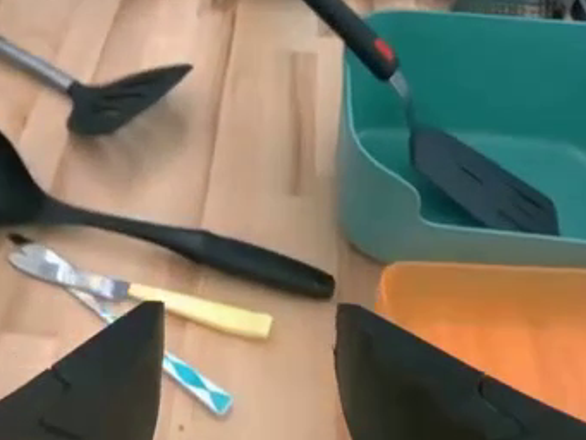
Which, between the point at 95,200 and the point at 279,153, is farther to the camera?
the point at 279,153

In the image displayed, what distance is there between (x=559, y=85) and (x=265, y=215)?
0.901 ft

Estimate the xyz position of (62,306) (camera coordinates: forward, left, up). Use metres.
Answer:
(0.402, 0.175, -0.066)

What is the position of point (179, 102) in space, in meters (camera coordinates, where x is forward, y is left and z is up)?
(0.549, 0.114, 0.118)

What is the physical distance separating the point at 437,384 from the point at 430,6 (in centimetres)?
68.7

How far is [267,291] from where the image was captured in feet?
1.421

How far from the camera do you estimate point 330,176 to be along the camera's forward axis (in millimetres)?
512

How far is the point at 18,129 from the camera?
501 mm

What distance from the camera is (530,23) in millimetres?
474

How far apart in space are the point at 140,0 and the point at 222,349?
1.467 feet

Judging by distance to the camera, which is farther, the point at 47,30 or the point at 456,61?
the point at 47,30

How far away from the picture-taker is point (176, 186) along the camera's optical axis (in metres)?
0.484

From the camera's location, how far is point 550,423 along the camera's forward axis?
0.221 ft

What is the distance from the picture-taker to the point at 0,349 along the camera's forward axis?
14.75 inches

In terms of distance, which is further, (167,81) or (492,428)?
(167,81)

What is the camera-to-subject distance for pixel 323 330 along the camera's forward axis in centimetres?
42.1

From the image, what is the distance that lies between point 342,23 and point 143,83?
0.202 metres
